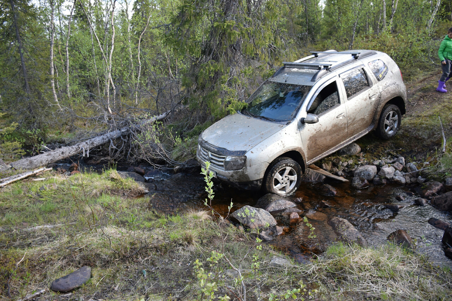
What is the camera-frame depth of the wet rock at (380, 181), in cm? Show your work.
Opposite edges: (372, 180), (386, 180)
True span across the line of sight ≈ 29.7 cm
Apparent span = 386 - 372 = 14 px
Focal length ≈ 270 px
Distance from the camera = focal length · true span / apparent span = 270 · 29.7 / 14 = 572.8 cm
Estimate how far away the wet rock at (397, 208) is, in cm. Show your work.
Opposite edges: (385, 205), (407, 205)
True span across the line of sight ≈ 39.4 cm
Apparent span = 407 - 385 = 22 px
Distance from the camera = focal length · true span / apparent span = 270 · 39.4 / 22 = 483.5 cm
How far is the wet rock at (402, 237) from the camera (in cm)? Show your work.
Opposite edges: (387, 237), (414, 246)
True span across the line of sight ≈ 41.4 cm
Apparent span = √((414 - 387)² + (246 - 237)²) = 28 px
Distance from the camera = focal length · true span / apparent span = 270 · 41.4 / 28 = 399.2 cm
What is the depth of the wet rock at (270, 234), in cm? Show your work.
Opposite edges: (260, 237), (282, 227)
True span across the line of sight ≈ 39.7 cm
Apparent span = √((282 - 260)² + (237 - 227)²) = 24 px
Distance from the camera = focal length · true span / apparent span = 270 · 39.7 / 24 = 446.6 cm
